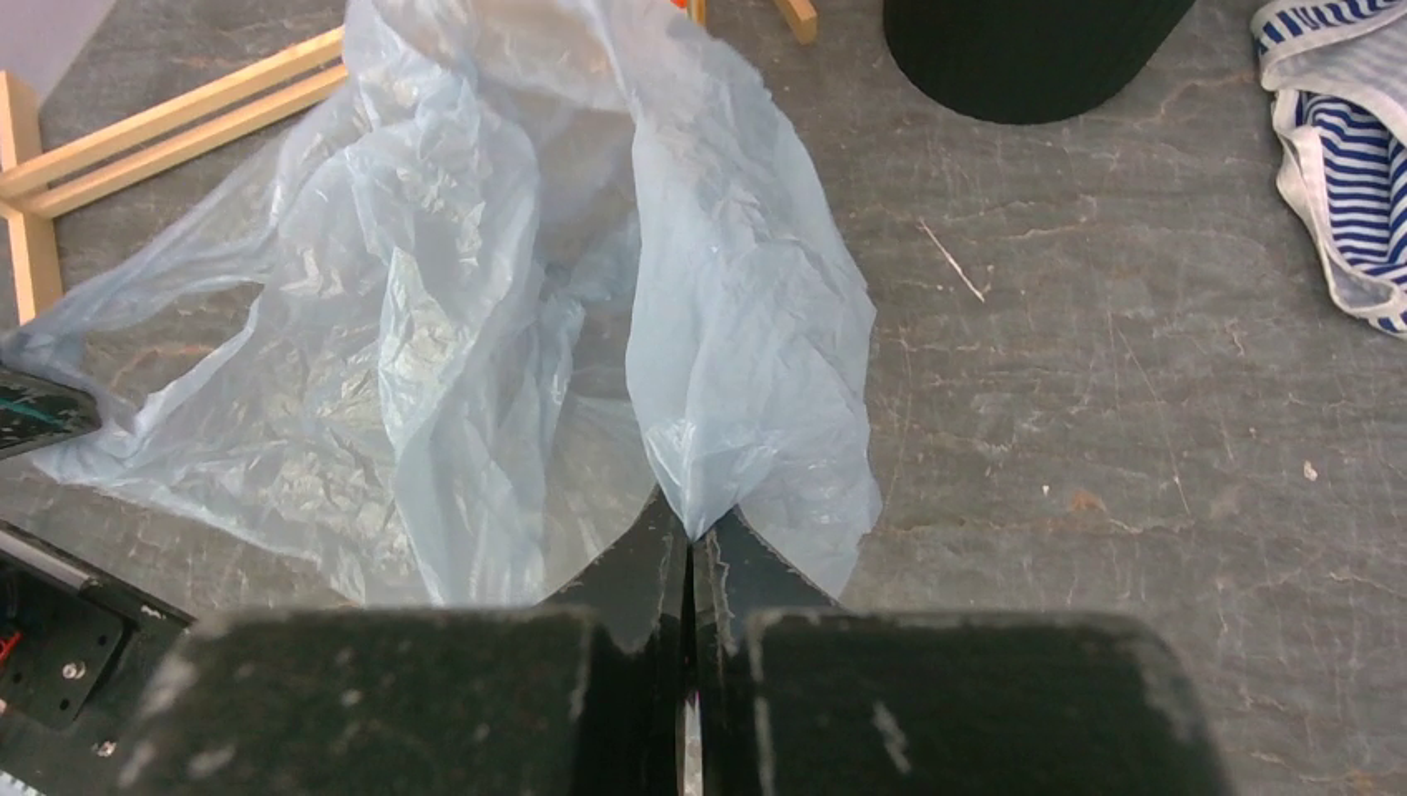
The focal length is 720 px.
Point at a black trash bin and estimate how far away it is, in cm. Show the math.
Pixel: (1022, 62)
Endpoints: (898, 62), (1145, 62)
Span in pixels = 1145 - 898 = 247 px
Real span ≈ 15.0 cm
Distance = focal length × real span / span in pixels = 720 × 15.0 / 247 = 43.7 cm
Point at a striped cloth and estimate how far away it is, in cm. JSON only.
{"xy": [1331, 45], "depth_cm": 45.0}
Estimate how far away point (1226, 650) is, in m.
0.38
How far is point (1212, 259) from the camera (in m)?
0.44
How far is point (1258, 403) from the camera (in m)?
0.41
